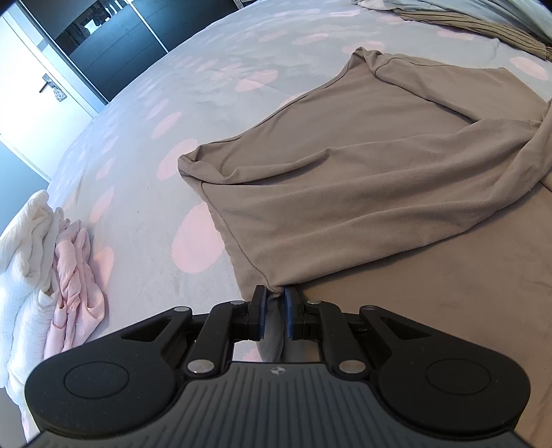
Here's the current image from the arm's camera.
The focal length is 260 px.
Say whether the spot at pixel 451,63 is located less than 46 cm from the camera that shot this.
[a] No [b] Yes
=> [b] Yes
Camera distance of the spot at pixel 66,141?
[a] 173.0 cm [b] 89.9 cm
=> [a] 173.0 cm
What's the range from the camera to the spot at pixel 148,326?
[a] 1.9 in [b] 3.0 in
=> [b] 3.0 in
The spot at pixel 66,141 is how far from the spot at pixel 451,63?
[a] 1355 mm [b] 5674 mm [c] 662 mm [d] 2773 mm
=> [d] 2773 mm
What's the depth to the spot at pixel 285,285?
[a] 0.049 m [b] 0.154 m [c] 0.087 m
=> [b] 0.154 m
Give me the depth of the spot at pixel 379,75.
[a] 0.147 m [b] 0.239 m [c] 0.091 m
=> [b] 0.239 m
